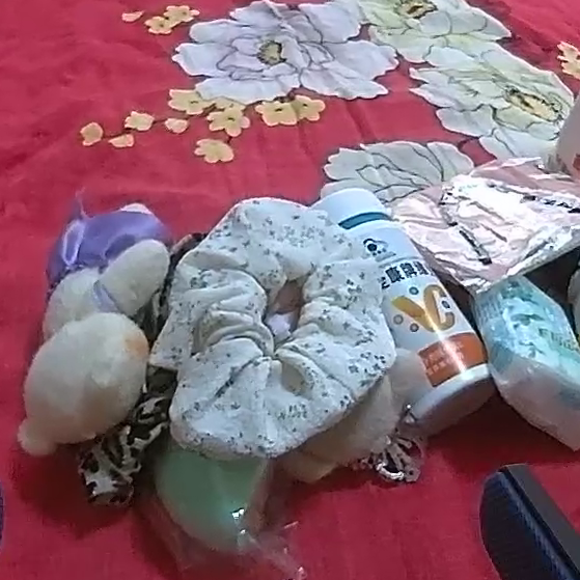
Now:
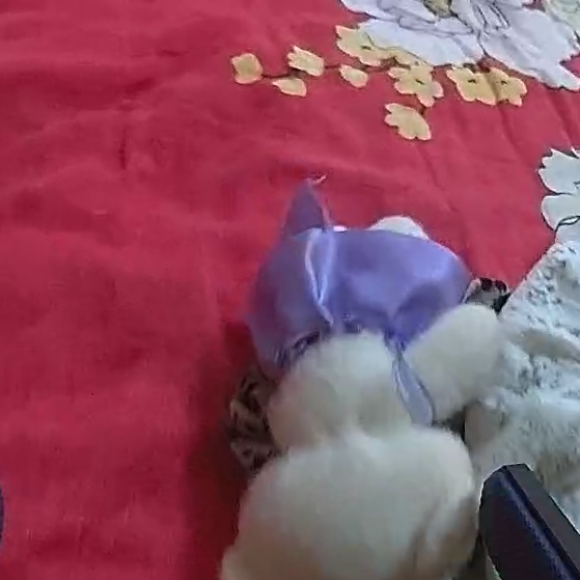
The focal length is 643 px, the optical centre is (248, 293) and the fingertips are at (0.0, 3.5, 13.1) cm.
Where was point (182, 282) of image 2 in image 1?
[31, 280]
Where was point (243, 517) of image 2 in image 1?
[24, 392]
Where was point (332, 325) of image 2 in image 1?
[69, 268]
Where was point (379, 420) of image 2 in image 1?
[82, 314]
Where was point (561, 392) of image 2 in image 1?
[215, 287]
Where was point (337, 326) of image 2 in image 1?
[71, 268]
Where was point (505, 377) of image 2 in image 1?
[177, 283]
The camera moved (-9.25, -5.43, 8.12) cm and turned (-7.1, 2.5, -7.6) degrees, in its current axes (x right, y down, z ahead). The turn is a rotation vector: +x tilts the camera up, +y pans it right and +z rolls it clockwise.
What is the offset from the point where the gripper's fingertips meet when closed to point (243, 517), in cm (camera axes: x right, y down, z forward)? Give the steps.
Same point in image 1: (24, 392)
Lens distortion: too large to triangulate
Estimated depth ≈ 13.9 cm
Right of the camera ≈ -0.1 cm
Down from the camera ≈ 5.0 cm
From the fingertips = (right, down, depth) - fingertips = (-0.1, 5.0, 13.9) - (0.0, 3.5, 13.1) = (-0.1, 1.5, 0.8) cm
Would the fingertips close on that exact spot? maybe
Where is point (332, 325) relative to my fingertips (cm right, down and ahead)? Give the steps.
Same point in image 1: (69, 268)
Lens distortion: small
Without the rotation = (69, 268) rotated by (7.1, -2.5, 7.6) degrees = (46, 161)
Disparity in x = 46 - 332 = -286 px
Pixels from centre = 46 - 248 = -202 px
Depth = (focal length * move right - pixels from centre * move ahead) / disparity = (643 * (-9.25) - (-202) * 8.12) / (-286) = (-5947.75 - (-1640.24)) / (-286) = -4307.51 / (-286) = 15.1 cm
Right of the camera = (x - centre x) * depth / focal length = (332 - 248) * 15.1 / 643 = 2.0 cm
Down from the camera = (y - centre y) * depth / focal length = (325 - 293) * 15.1 / 643 = 0.8 cm
From the fingertips = (right, down, depth) - fingertips = (2.0, 0.8, 15.1) - (0.0, 3.5, 13.1) = (2.0, -2.7, 2.0) cm
Would the fingertips close on that exact spot? no
